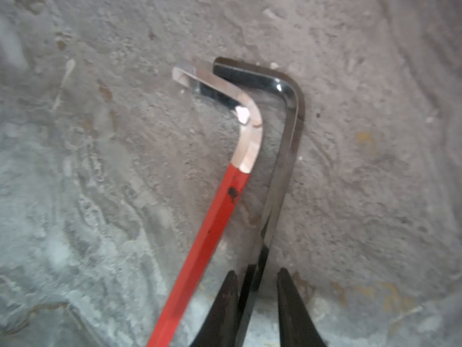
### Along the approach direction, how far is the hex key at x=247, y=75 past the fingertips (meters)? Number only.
0.036

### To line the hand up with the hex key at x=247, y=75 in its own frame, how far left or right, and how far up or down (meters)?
left by 0.003 / up by 0.084

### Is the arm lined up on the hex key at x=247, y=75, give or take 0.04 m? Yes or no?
No.

